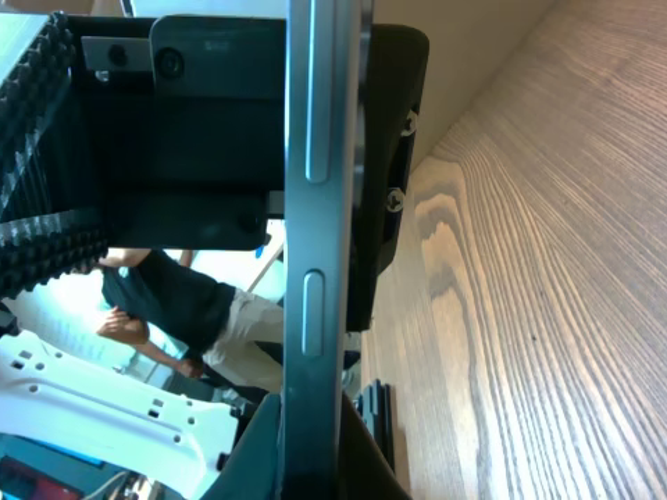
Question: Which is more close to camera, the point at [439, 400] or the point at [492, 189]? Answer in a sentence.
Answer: Between the point at [439, 400] and the point at [492, 189], the one closer to the camera is the point at [439, 400].

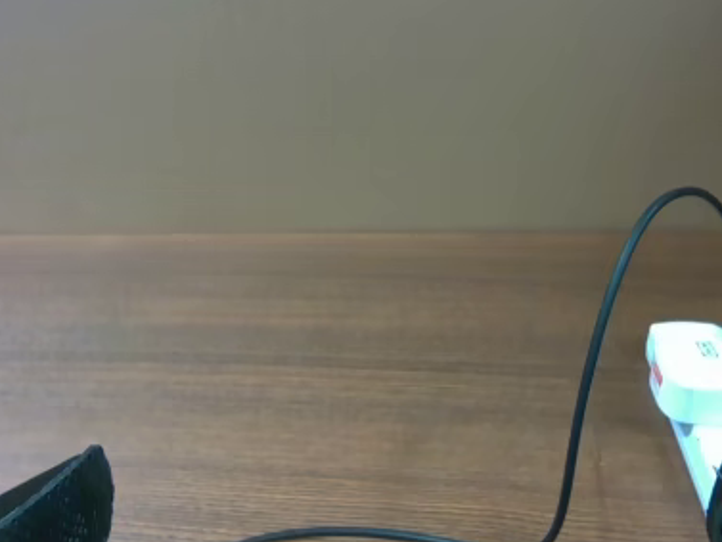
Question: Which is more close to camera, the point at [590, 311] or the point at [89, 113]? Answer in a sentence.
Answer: Between the point at [590, 311] and the point at [89, 113], the one closer to the camera is the point at [590, 311].

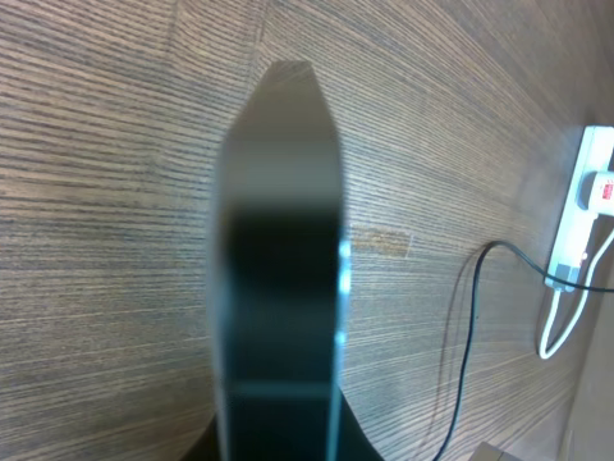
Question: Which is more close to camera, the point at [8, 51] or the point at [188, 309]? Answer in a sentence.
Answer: Between the point at [8, 51] and the point at [188, 309], the one closer to the camera is the point at [8, 51].

